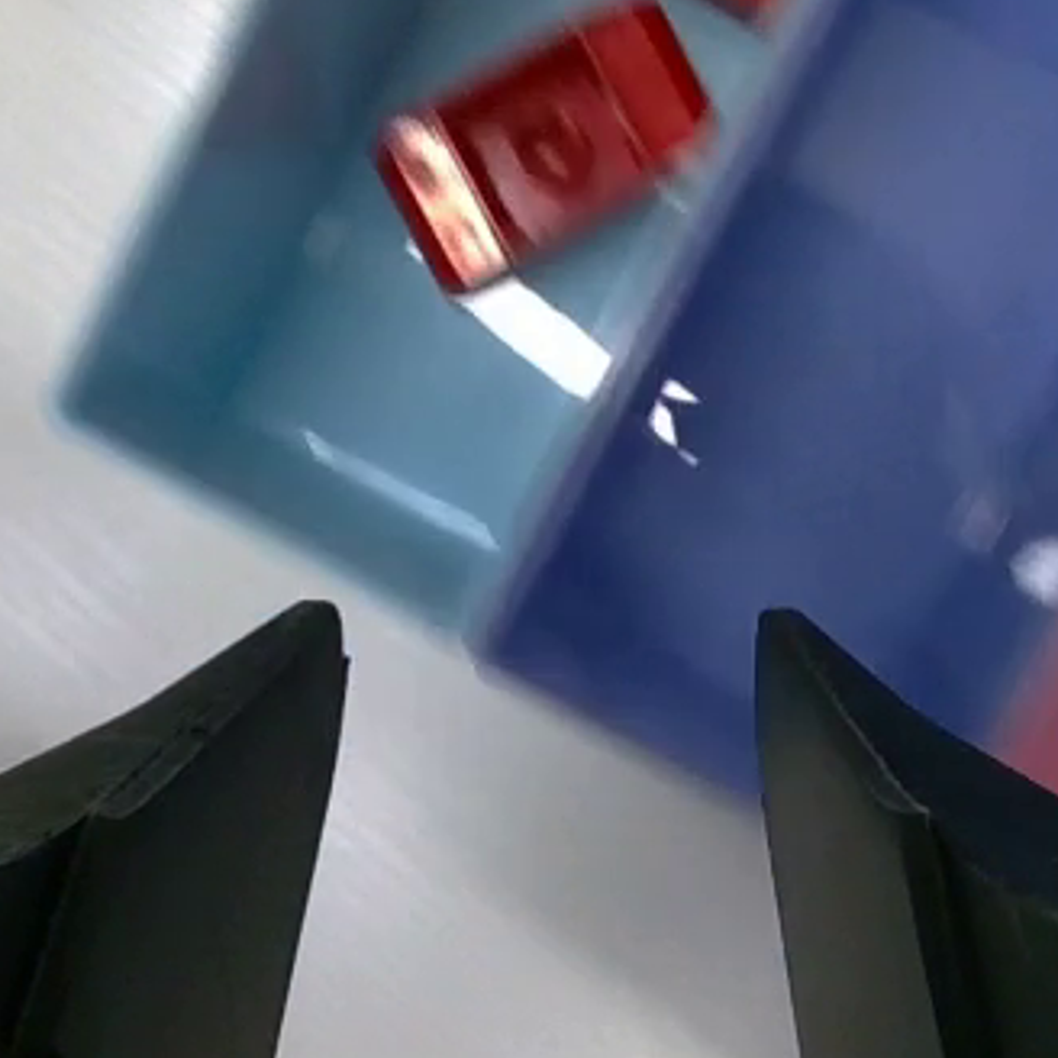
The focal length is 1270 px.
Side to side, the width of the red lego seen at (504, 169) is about 0.03 m.
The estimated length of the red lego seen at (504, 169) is 0.06 m.
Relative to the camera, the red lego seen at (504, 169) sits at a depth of 0.23 m.
